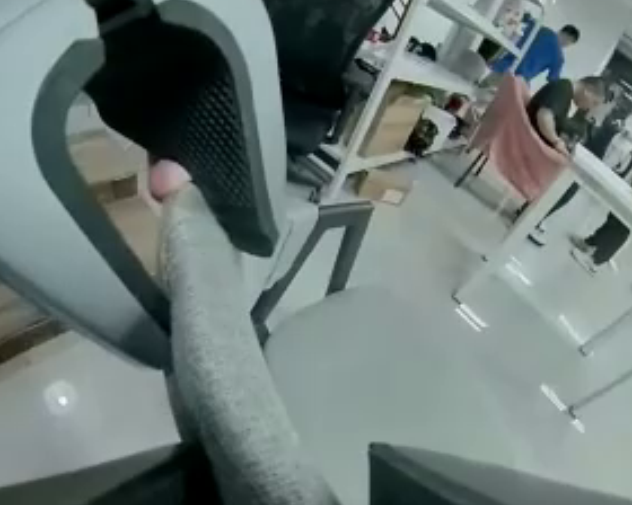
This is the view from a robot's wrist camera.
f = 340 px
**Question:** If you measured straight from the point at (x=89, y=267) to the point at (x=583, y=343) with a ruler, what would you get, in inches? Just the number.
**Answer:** 90.6

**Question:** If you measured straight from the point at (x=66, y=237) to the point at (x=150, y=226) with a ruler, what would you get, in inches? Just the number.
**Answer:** 41.9

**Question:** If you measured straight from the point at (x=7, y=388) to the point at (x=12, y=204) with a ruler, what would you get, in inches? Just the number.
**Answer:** 37.8

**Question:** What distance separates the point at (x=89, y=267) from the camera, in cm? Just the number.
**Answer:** 8.6

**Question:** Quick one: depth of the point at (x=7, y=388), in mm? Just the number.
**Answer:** 622

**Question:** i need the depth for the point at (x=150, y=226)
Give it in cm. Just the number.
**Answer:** 103.0

